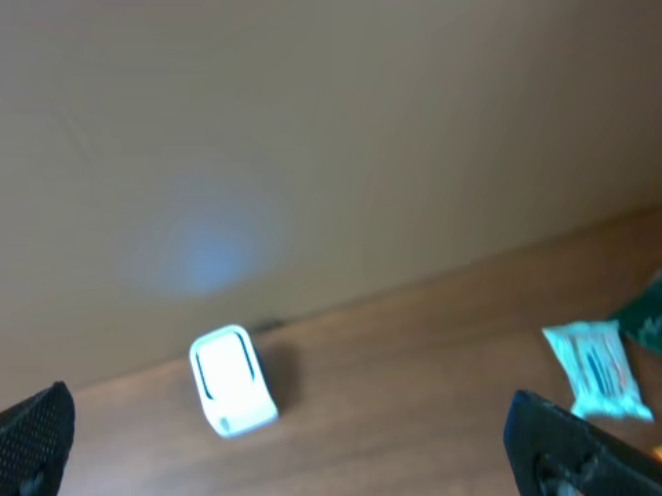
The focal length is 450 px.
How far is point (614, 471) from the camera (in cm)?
6.4
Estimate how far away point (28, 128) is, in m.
0.444
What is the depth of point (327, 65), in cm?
45.1
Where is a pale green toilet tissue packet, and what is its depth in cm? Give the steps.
Position in the image: (586, 342)
Edge pixels: (580, 323), (613, 417)
Size in the image = √((613 − 580)² + (417 − 323)²) = 100 px
Actual size ≈ 11.6 cm
Depth = focal length × actual size ÷ size in the image = 450 × 11.6 ÷ 100 = 52.2 cm
